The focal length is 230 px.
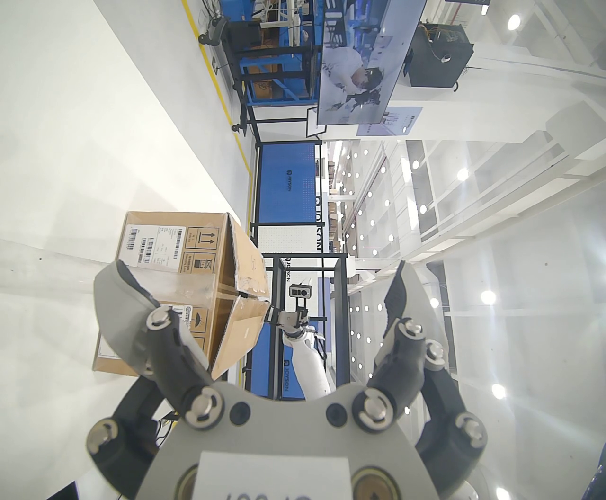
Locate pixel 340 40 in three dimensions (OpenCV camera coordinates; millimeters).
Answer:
(466, -1956, 1969)

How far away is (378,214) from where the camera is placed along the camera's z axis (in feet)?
20.153

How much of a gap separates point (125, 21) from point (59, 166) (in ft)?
4.723

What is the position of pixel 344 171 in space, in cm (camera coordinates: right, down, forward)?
(136.9, -206.8, 565.3)

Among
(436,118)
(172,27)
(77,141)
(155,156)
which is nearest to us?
(77,141)

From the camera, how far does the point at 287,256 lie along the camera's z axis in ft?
3.733

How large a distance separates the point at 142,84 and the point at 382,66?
2.719 meters

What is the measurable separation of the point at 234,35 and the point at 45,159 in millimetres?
2654

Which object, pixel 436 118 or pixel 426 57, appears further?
pixel 436 118

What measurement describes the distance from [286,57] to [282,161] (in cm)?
152.5

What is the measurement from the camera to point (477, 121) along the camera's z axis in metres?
3.386

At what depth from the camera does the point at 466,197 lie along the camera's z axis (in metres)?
4.669

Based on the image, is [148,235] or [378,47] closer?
[148,235]

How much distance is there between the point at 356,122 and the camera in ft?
9.520

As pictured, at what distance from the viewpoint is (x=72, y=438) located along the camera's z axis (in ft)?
0.816

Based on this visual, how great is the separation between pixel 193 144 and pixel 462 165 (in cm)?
547.9

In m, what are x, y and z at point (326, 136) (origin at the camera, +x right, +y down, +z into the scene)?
(0.612, -1.947, 3.701)

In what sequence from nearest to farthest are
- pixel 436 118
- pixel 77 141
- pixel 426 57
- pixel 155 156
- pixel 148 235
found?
pixel 77 141, pixel 148 235, pixel 155 156, pixel 426 57, pixel 436 118

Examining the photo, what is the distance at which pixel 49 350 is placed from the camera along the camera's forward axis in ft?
0.761

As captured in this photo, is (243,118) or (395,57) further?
(243,118)

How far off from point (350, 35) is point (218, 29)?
117.2 centimetres

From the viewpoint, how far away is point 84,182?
27.2 centimetres

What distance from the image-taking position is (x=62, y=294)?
0.815ft
